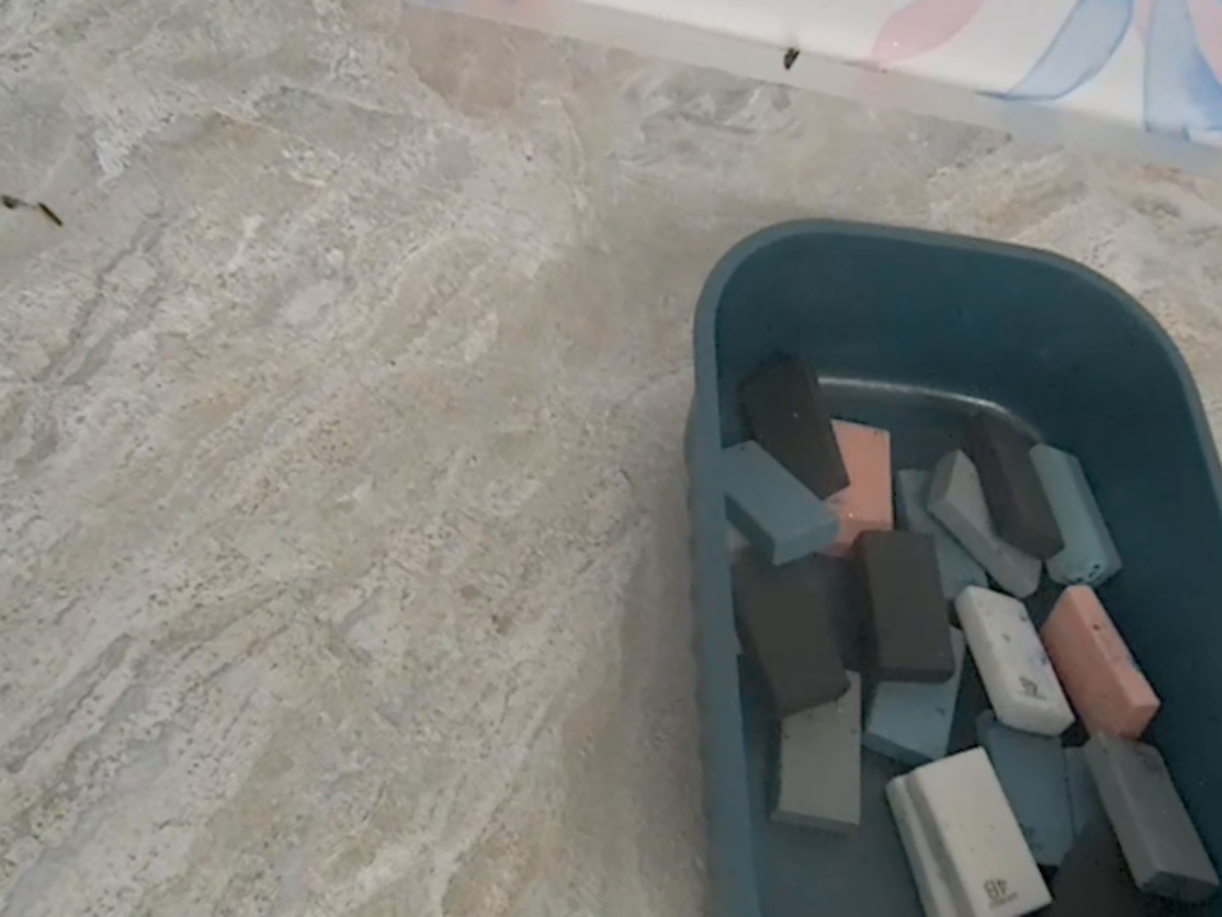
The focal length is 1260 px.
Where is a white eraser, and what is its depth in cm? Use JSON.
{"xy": [1027, 696], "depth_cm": 37.7}
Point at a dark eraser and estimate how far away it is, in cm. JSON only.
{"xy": [904, 586], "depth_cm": 38.5}
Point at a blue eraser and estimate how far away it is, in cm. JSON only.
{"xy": [790, 524], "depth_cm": 37.7}
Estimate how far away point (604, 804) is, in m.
0.354
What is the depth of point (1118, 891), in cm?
35.4
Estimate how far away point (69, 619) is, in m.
0.345
